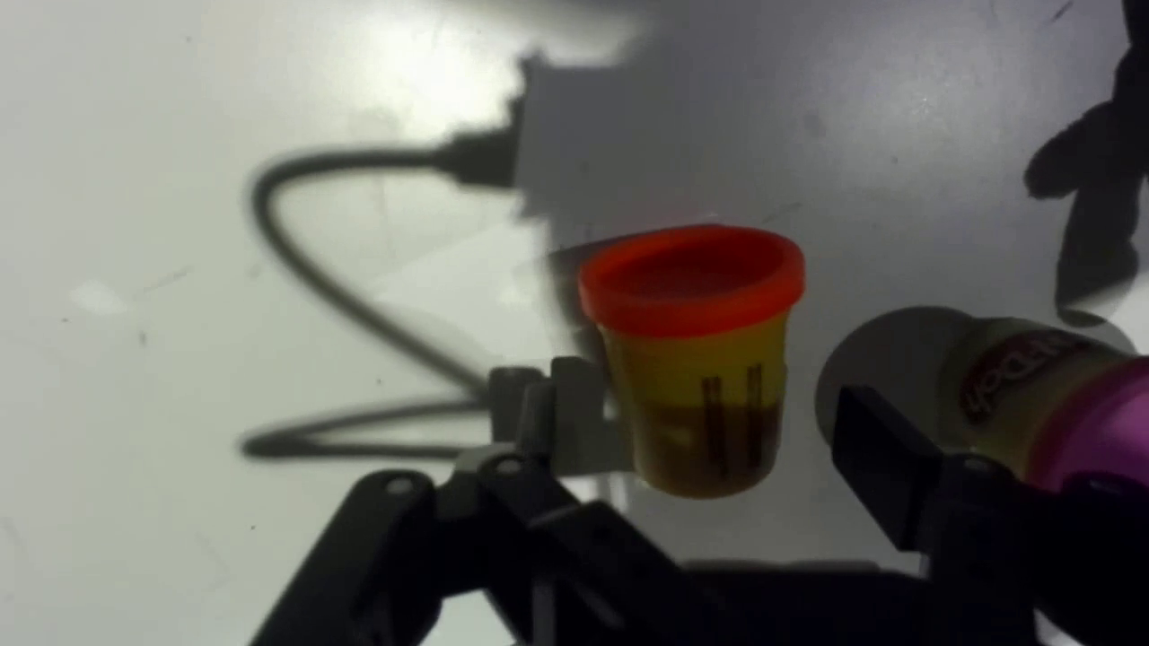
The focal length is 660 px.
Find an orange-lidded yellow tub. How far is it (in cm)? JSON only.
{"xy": [700, 386], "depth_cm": 14.4}
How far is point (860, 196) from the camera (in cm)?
17.4
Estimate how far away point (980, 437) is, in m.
0.166
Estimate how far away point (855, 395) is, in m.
0.153
